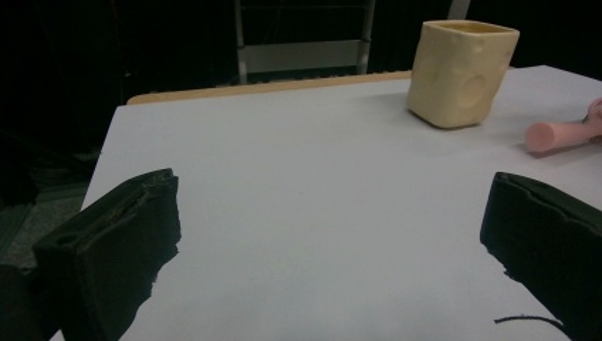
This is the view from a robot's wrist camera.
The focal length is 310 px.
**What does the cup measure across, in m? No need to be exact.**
0.10 m

